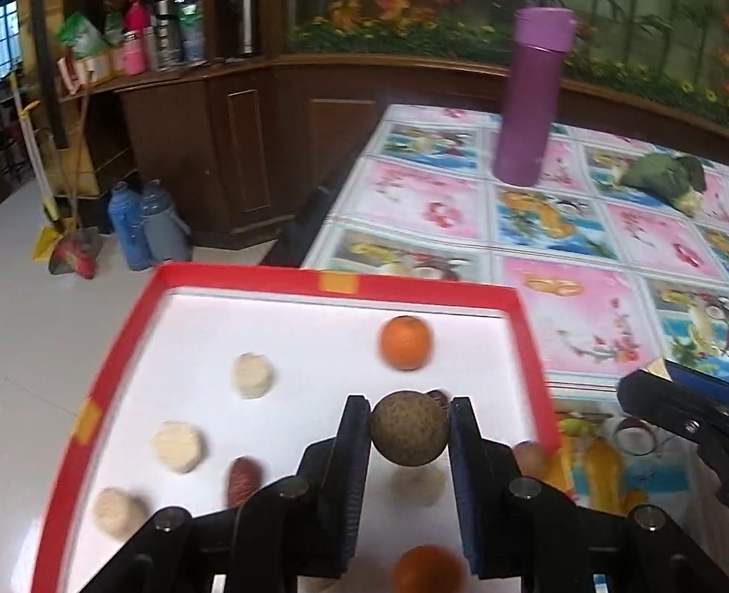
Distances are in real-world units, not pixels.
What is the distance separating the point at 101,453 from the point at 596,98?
143.5 centimetres

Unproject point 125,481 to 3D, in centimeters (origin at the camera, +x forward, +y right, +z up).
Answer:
(18.7, -13.6, -10.1)

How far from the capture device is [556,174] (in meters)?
0.50

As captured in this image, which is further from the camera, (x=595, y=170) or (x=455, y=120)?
(x=455, y=120)

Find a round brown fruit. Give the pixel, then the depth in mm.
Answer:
[410, 428], 112 mm

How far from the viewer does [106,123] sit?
61.61 inches

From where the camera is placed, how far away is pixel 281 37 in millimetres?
1219

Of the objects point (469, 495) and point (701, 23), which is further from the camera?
point (701, 23)

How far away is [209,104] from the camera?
1.24 meters

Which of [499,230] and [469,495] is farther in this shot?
[499,230]

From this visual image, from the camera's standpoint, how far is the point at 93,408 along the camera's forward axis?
0.652ft

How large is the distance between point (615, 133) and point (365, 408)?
1.42m

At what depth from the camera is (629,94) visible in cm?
105.6

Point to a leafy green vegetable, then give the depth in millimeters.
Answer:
[670,179], 435 millimeters

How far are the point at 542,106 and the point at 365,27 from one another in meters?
1.04

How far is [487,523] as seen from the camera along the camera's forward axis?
0.07 m

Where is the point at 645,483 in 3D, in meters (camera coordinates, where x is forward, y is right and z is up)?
(0.192, 0.168, -0.115)

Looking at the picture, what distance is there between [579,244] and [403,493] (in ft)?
1.01

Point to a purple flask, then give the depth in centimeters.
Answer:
(531,98), 39.6 centimeters

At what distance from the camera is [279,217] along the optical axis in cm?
165.1
